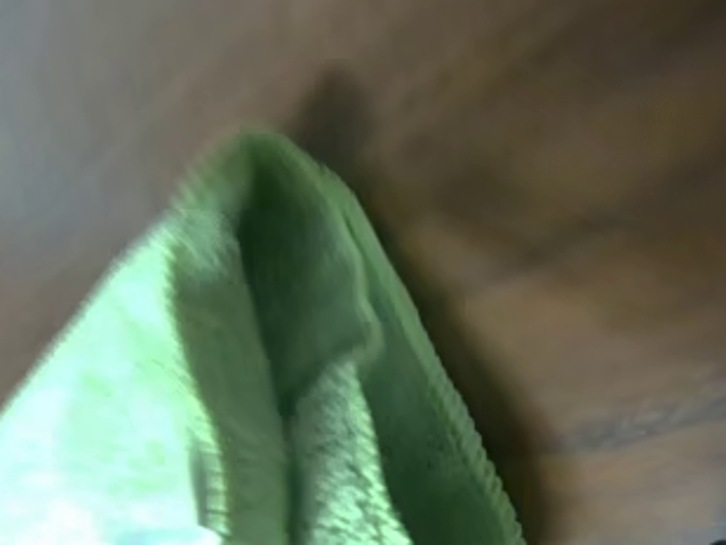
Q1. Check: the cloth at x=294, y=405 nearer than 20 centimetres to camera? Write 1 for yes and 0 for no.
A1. 1

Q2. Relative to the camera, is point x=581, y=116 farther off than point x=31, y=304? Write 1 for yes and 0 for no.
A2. 0

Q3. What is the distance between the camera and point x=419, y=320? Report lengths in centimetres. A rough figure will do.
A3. 13 centimetres

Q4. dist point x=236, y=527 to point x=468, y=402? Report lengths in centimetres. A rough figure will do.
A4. 4 centimetres

